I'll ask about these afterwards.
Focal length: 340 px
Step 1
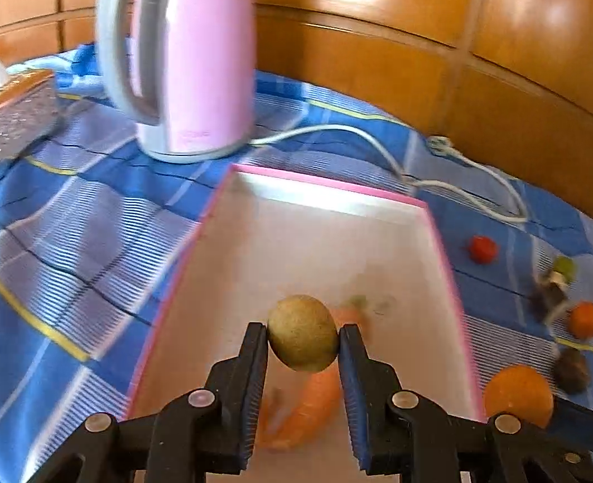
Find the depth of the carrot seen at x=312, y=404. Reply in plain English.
16.5 centimeters.
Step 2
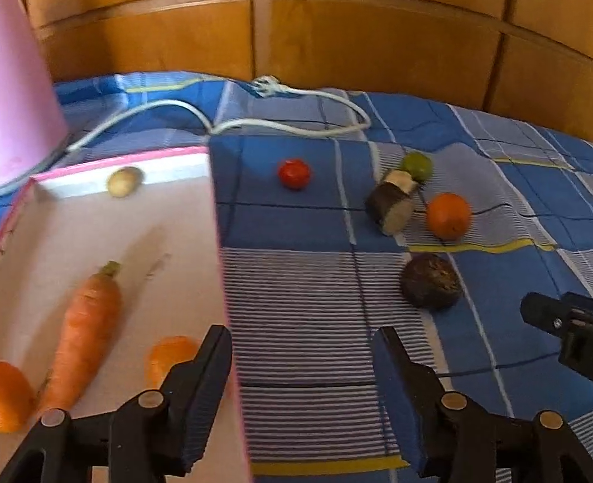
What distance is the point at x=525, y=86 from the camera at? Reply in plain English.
About 46.8 centimeters from the camera.
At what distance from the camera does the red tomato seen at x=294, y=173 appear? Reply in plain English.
The depth is 29.5 centimeters.
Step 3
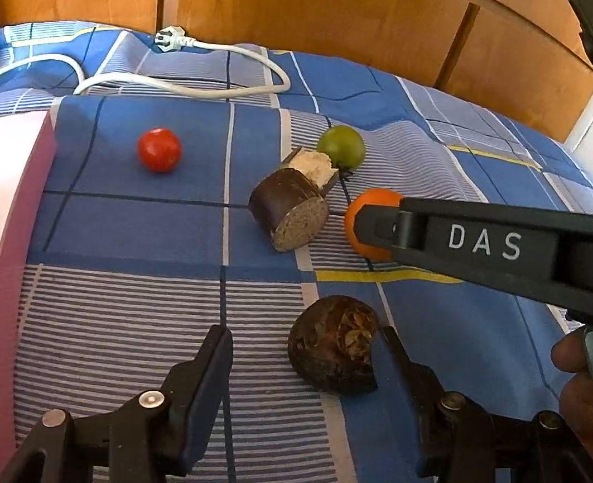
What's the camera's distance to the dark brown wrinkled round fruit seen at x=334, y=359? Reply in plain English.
Roughly 12.0 centimeters.
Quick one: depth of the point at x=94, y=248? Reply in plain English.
Maybe 14.8 centimeters.
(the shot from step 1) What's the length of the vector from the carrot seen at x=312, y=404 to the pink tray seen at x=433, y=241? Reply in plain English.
~17.4 centimeters
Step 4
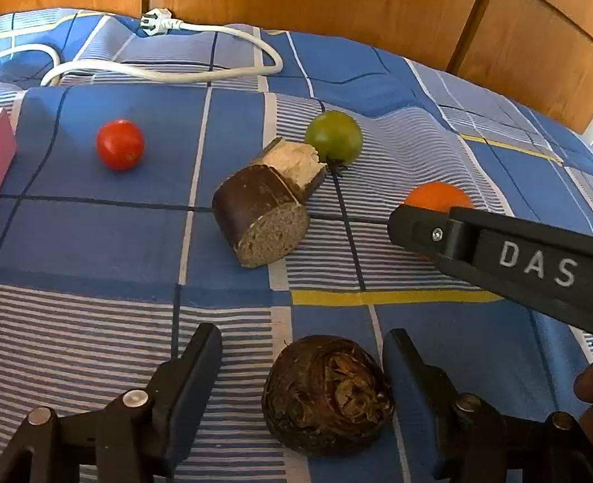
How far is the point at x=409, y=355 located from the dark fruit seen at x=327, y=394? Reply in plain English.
It's about 2.7 centimeters.
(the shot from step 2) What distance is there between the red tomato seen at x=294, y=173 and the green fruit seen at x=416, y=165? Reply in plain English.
Close to 11.7 centimeters.
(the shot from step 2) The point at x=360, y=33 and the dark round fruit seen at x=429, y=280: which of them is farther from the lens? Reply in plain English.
That would be the point at x=360, y=33.
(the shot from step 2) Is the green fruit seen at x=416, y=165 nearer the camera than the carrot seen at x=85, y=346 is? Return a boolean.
False
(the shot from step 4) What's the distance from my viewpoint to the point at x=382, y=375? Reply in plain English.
10.1 centimeters, roughly.
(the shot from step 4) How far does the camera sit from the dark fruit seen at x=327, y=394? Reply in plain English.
It's 9.1 centimeters away.
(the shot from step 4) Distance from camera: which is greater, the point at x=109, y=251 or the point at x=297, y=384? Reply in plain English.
The point at x=109, y=251.
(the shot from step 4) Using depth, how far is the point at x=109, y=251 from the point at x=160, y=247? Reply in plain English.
About 2.3 centimeters.
